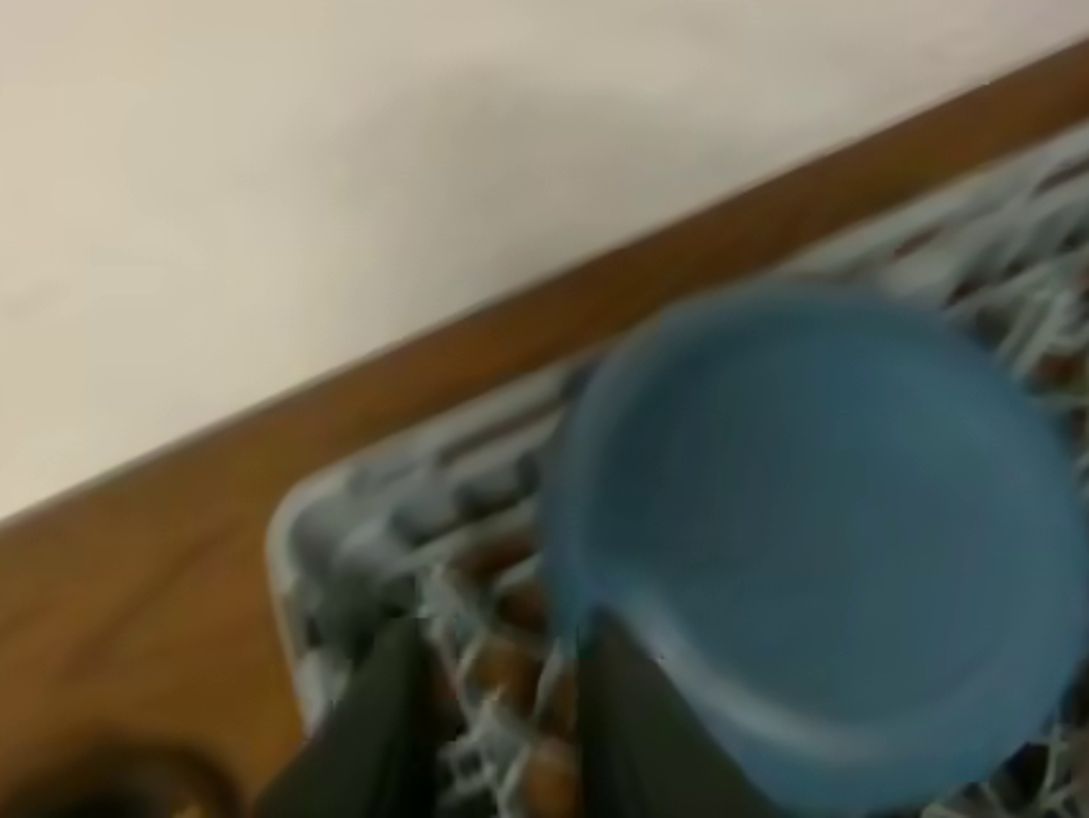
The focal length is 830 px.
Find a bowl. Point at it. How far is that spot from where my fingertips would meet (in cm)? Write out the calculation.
Where the fingertips would meet: at (487, 683), depth ≈ 9.5 cm
Bowl: at (821, 550), depth ≈ 27.0 cm
Ahead = object depth − fingertip depth = 27.0 − 9.5 = 17.5 cm
Right of the fingertips ≈ 10.8 cm
Down from the fingertips ≈ 2.1 cm
Distance = √(ahead² + right² + down²) = √(17.5² + 10.8² + 2.1²) = 20.7 cm
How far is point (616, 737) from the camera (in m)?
0.07
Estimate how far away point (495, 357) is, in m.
0.48
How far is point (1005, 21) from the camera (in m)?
0.47
